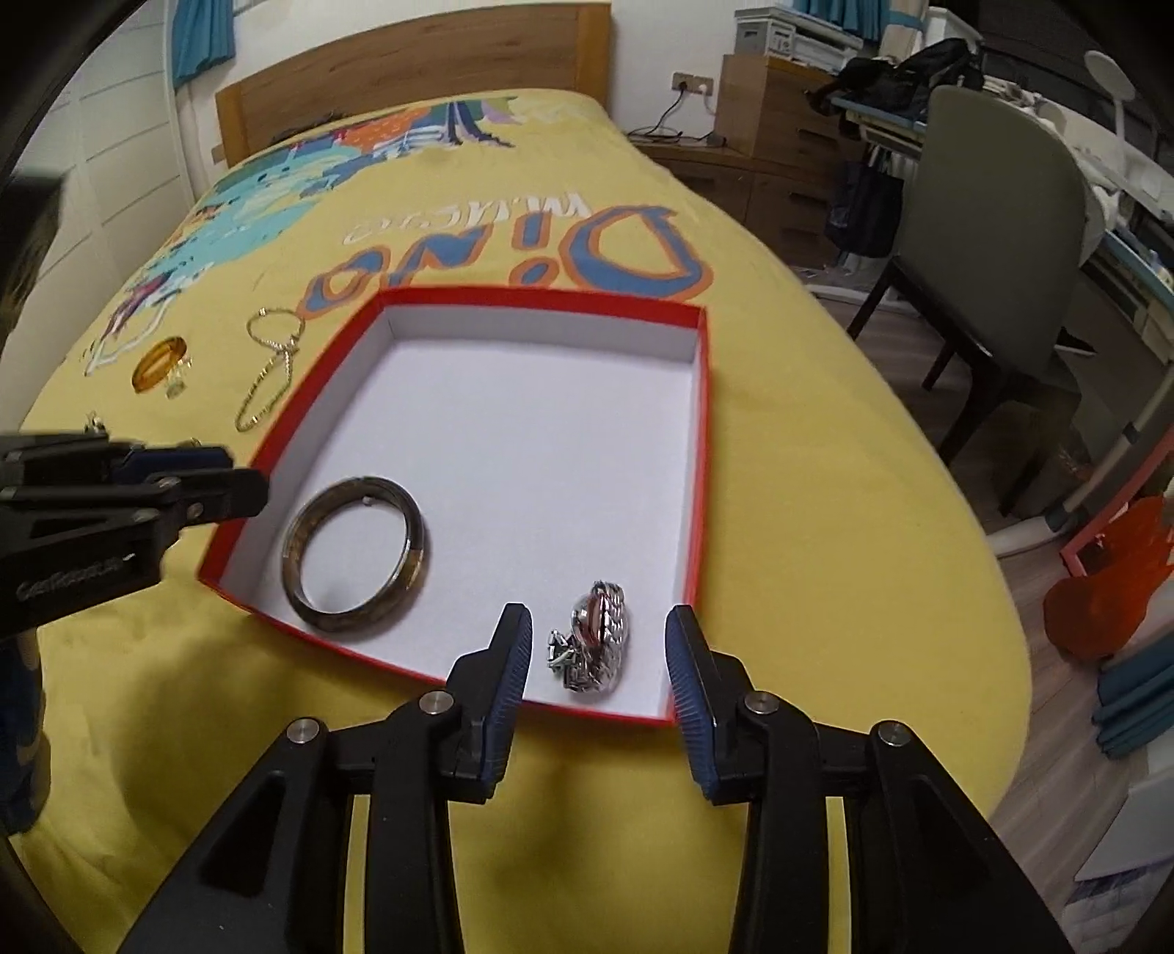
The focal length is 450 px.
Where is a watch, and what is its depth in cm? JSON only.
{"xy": [597, 650], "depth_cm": 15.3}
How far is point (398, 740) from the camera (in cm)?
6.2
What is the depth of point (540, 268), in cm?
31.6
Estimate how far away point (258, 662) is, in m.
0.15
